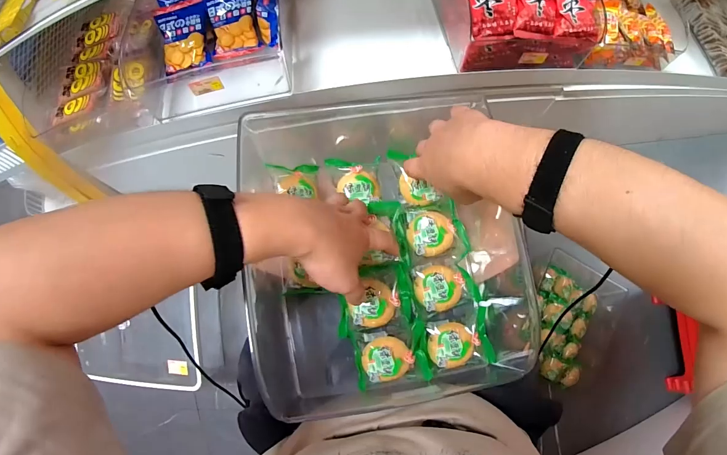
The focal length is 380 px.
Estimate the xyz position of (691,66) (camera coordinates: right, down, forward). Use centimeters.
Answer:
(81.3, -39.9, 61.9)

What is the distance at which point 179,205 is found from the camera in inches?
8.95

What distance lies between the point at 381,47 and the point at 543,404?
61.5 centimetres

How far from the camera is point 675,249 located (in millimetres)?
152

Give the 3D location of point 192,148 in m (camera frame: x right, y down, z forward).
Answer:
(-0.271, -0.117, 0.542)

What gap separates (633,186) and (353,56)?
1.701 ft

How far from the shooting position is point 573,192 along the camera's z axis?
20.4 centimetres

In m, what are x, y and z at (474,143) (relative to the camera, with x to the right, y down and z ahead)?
(0.079, -0.061, 0.260)

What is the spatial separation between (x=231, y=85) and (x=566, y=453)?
119.8 cm

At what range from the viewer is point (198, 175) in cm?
54.8

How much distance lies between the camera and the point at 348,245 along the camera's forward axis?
317 millimetres

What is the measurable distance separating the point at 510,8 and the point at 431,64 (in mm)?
169

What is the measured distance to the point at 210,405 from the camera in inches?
33.34

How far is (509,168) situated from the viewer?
23.9 cm

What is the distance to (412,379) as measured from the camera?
41.2cm

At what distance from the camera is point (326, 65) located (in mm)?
583

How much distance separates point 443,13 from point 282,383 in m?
0.629
